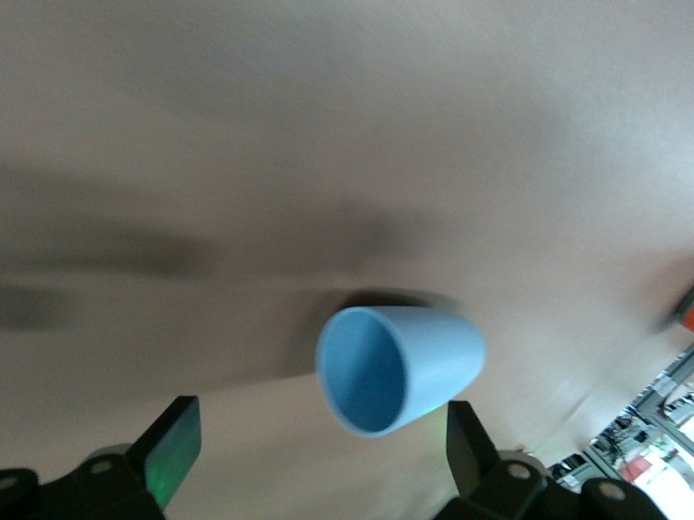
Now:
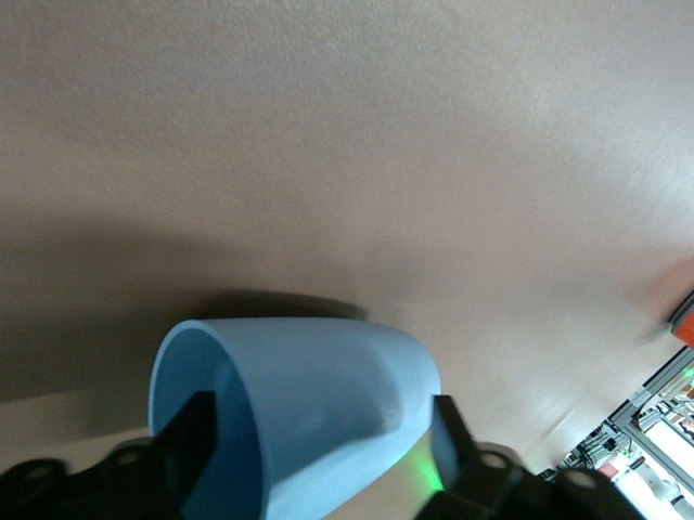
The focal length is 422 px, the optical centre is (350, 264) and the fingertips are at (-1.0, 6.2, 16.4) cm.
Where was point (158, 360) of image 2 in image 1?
[329, 330]
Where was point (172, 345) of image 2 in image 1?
[342, 321]
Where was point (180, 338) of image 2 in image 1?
[348, 317]
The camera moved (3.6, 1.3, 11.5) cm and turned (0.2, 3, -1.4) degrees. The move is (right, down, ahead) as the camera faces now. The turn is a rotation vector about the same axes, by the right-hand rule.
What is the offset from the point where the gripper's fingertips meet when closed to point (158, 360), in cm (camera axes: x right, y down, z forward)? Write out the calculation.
In image 1: (329, 330)
Lens distortion: small
Without the rotation = (329, 330) rotated by (-0.2, -3, 1.4) degrees = (305, 331)
Disparity in x = 305 - 158 = 147 px
Pixels from centre = 305 - 350 = -45 px
Depth = (focal length * move right - pixels from centre * move ahead) / disparity = (422 * 3.6 - (-45) * 11.5) / 147 = (1519.2 - (-517.5)) / 147 = 2036.7 / 147 = 13.9 cm
Right of the camera = (x - centre x) * depth / focal length = (158 - 350) * 13.9 / 422 = -6.3 cm
Down from the camera = (y - centre y) * depth / focal length = (360 - 264) * 13.9 / 422 = 3.2 cm
Offset = (right, down, depth) - fingertips = (-6.3, 3.2, 13.9) - (-1.0, 6.2, 16.4) = (-5.3, -3.0, -2.5) cm
If I closed now, would that point be between the fingertips? no
